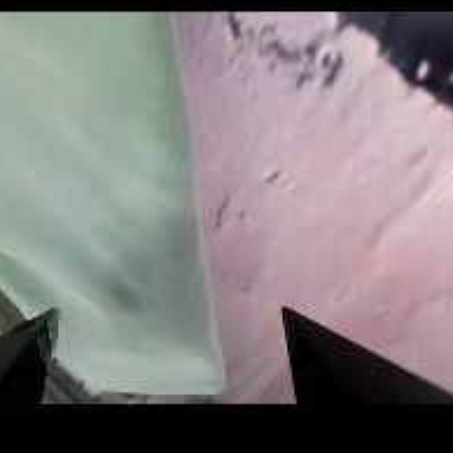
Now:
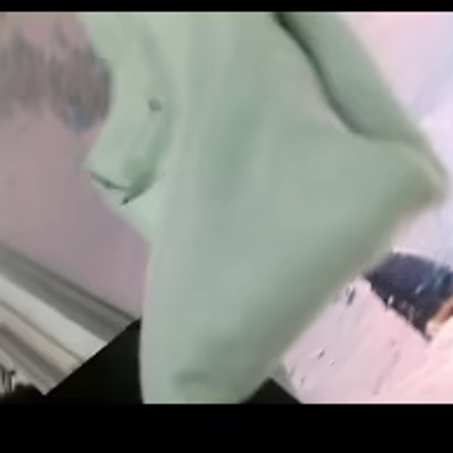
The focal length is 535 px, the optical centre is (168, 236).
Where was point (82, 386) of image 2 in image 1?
on the gripper
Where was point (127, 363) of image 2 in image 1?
on the gripper
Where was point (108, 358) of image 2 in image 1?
on the gripper
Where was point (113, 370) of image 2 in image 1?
on the gripper
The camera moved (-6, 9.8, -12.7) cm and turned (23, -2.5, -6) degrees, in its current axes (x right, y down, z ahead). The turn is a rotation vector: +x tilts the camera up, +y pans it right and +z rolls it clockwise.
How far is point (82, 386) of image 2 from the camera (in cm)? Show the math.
In image 1: it moves with the camera, so can't triangulate
Estimated depth ≈ 13.4 cm
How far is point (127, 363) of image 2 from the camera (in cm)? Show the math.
In image 1: it moves with the camera, so can't triangulate
Estimated depth ≈ 14.8 cm
